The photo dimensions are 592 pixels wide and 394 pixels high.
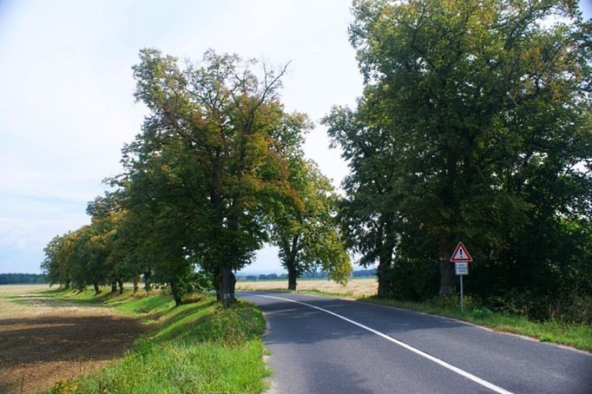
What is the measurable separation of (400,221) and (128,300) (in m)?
44.4

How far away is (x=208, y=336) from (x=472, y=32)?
57.8ft

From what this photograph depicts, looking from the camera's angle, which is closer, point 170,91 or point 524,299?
point 524,299

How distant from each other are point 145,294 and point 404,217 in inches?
1722

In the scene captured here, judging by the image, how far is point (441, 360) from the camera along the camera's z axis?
920cm

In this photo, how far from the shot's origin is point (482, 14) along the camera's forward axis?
2077cm

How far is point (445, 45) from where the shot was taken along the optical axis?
2150 cm

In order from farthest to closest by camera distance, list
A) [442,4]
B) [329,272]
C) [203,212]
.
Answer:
[329,272]
[203,212]
[442,4]

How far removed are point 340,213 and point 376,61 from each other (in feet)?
42.5

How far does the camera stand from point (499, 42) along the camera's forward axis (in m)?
21.0

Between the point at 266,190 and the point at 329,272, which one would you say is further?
the point at 329,272

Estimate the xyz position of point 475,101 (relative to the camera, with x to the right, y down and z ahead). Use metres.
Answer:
(8.41, -4.50, 21.47)

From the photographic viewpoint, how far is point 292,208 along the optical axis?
2841 centimetres

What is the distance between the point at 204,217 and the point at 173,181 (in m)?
2.47

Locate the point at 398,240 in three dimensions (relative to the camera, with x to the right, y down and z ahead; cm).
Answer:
(662, 282, 2945)

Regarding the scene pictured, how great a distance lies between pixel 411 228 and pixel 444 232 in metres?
4.43

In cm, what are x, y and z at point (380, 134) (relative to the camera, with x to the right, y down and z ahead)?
(625, -465, 3378)

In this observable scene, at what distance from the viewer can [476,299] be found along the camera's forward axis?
2277 cm

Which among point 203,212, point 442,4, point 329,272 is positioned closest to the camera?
point 442,4

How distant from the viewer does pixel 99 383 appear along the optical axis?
8.16 m

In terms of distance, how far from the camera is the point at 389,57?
22.5 metres

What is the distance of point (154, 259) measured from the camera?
2572 centimetres

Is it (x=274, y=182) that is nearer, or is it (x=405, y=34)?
(x=405, y=34)
